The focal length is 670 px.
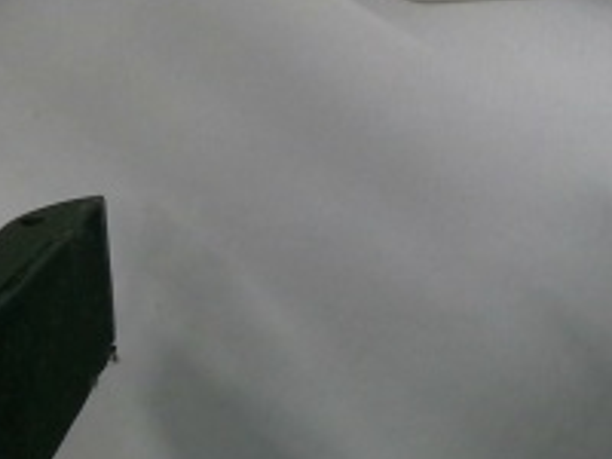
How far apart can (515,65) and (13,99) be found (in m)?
0.102

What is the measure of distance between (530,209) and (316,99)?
0.153 ft

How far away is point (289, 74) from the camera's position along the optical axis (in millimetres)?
134

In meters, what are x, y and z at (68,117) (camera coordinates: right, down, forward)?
(-0.047, -0.022, 0.132)

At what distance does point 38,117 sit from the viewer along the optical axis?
13.2 centimetres

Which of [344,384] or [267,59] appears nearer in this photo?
[344,384]

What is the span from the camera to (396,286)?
0.119 meters

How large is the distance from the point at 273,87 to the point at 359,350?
0.055 m

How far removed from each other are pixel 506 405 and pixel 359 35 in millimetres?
77

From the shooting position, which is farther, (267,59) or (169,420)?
(267,59)

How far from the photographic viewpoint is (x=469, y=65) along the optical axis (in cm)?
13.3

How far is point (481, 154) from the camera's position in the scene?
0.127 m

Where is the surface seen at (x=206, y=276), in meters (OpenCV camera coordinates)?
(-0.018, 0.008, 0.120)

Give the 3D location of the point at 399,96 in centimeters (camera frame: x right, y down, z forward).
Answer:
(1.9, -2.7, 13.2)

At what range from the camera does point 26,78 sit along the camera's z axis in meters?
0.135

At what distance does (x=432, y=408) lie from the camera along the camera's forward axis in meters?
0.112

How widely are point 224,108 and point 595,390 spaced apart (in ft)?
0.278

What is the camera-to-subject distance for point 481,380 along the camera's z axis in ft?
0.372

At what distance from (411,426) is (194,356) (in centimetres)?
3.8

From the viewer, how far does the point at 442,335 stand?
116mm
